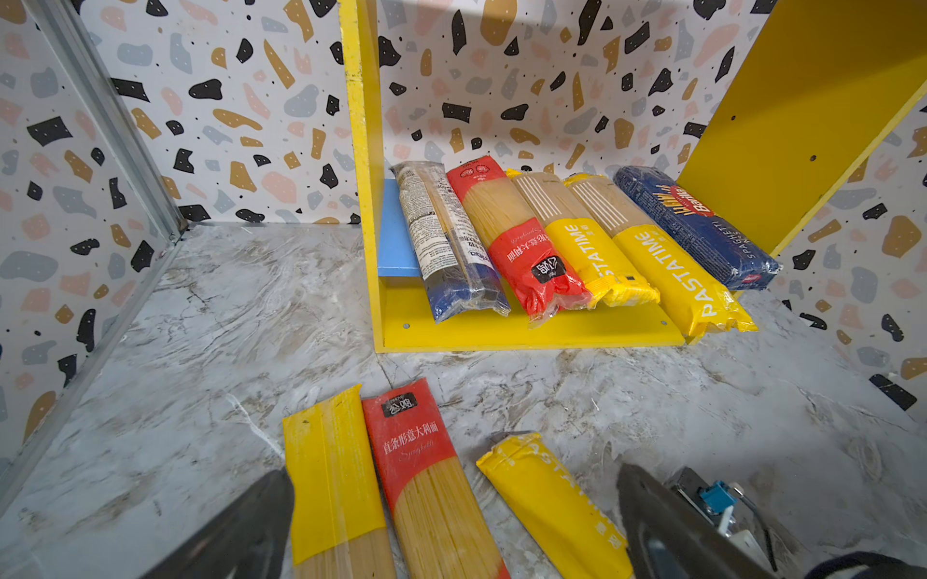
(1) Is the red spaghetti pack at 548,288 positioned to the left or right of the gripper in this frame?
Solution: right
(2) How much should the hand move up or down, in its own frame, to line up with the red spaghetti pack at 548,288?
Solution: down by 1.7 inches
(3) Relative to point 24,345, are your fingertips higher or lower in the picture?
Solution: lower
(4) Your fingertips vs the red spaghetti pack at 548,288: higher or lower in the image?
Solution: lower
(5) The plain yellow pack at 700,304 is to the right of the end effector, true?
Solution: yes
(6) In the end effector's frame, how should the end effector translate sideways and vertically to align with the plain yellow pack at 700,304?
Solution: right by 9.8 inches, down by 2.3 inches
